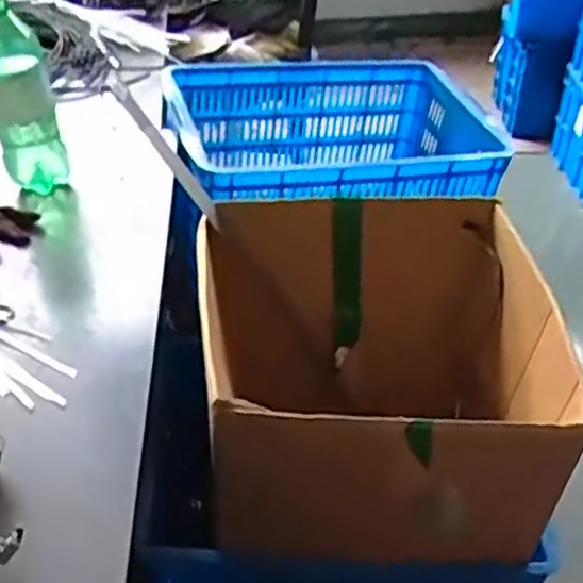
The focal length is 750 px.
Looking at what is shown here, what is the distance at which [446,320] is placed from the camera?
130.8cm

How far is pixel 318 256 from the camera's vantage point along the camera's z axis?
1.315 metres

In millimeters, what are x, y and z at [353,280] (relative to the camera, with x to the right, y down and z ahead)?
(108, -15, 1339)

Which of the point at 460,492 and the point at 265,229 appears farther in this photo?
the point at 265,229

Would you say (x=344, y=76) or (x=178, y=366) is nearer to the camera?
(x=178, y=366)

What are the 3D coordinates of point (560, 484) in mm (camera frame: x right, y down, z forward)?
(344, 248, 944)

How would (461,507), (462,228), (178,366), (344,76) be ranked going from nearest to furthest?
(461,507) → (462,228) → (178,366) → (344,76)

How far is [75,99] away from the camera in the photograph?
1710 mm

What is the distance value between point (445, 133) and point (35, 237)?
1.054m

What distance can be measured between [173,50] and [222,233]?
0.876m

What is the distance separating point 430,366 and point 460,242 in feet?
0.762

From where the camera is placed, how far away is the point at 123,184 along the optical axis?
1.348 meters

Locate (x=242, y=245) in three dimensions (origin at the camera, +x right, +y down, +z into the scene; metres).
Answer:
(-0.083, -0.072, 1.277)

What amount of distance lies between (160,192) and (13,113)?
26.0 centimetres

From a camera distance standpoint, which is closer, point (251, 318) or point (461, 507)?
point (461, 507)

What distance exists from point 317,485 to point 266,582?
0.373 meters

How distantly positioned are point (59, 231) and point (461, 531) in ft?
2.608

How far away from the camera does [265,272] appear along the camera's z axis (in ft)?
4.284

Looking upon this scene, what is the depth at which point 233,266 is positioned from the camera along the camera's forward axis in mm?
1280

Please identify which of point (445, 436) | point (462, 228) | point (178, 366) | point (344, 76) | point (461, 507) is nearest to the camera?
point (445, 436)

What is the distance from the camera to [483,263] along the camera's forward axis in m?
1.239

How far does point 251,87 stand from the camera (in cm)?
175.8

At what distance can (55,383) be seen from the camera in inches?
37.20
